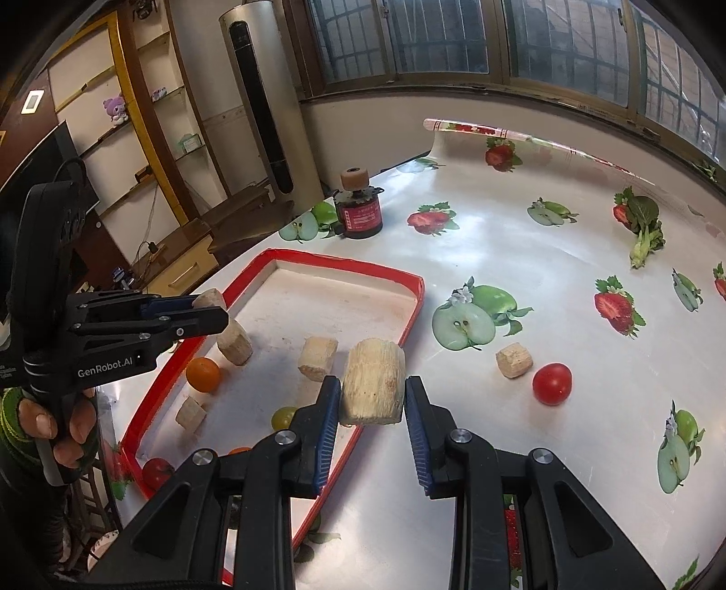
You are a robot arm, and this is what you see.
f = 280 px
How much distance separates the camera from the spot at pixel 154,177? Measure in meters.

1.31 m

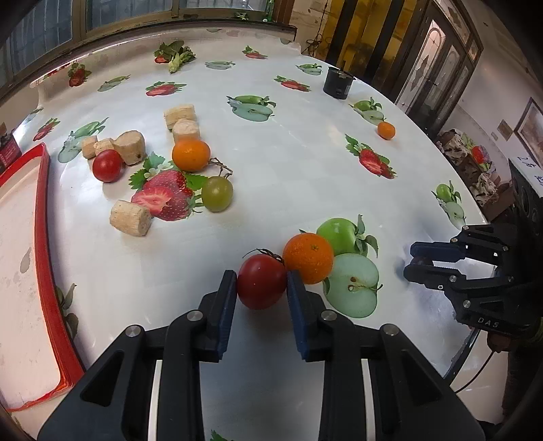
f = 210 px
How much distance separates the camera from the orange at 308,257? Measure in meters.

0.13 m

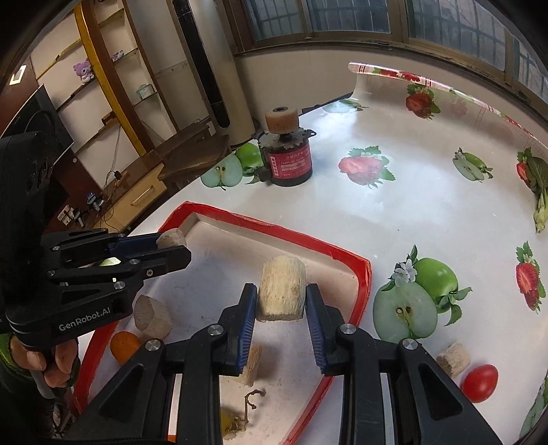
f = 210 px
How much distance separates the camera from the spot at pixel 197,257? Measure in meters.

0.21 m

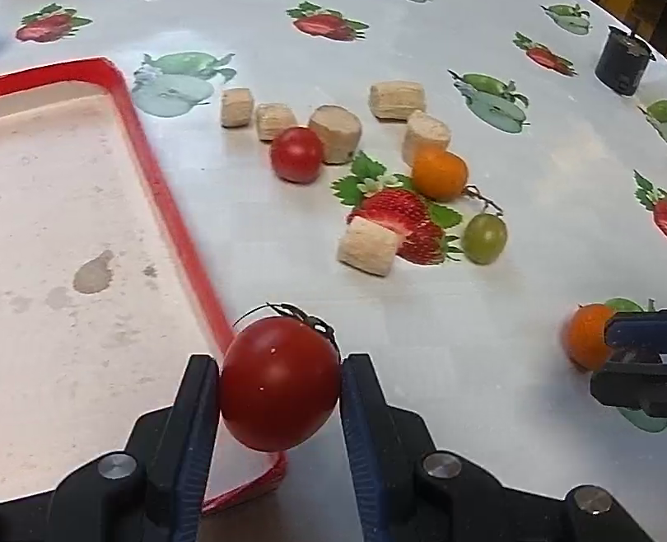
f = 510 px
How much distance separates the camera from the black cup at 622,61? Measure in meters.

0.48 m

